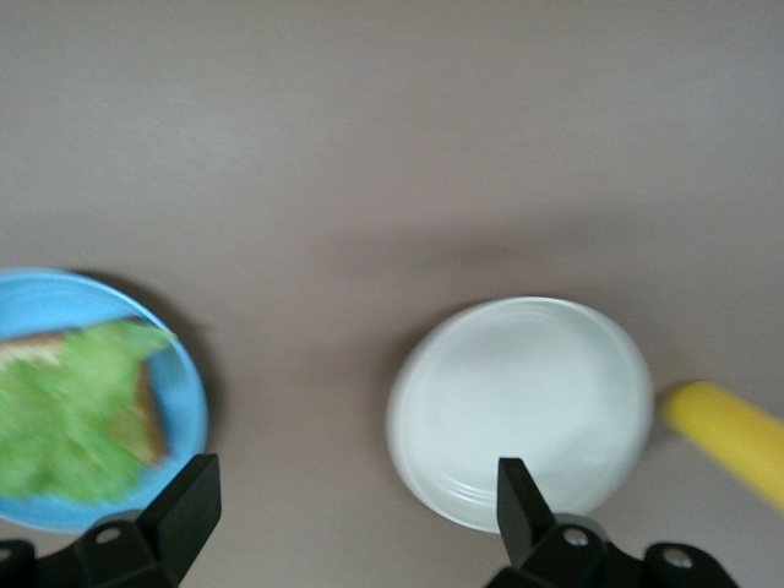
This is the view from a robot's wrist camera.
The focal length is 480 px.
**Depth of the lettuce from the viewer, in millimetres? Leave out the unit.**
307

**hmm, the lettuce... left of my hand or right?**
left

